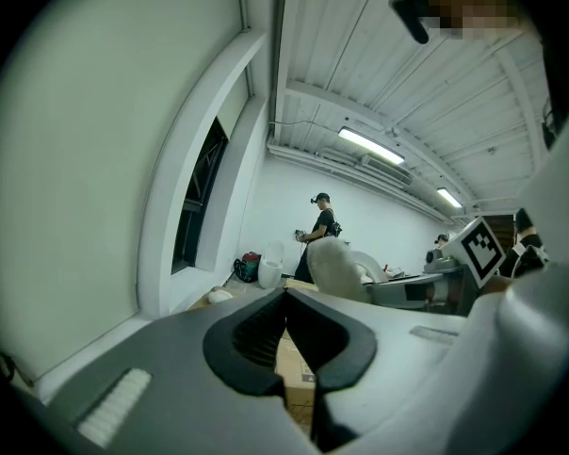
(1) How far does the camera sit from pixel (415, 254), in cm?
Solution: 341.1
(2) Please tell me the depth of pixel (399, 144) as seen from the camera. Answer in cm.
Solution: 174.8
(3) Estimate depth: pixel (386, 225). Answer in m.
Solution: 3.248
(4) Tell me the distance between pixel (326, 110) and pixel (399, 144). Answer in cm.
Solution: 136.4
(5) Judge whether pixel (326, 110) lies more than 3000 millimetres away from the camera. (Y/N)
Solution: N
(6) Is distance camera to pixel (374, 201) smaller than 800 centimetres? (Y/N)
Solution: Y
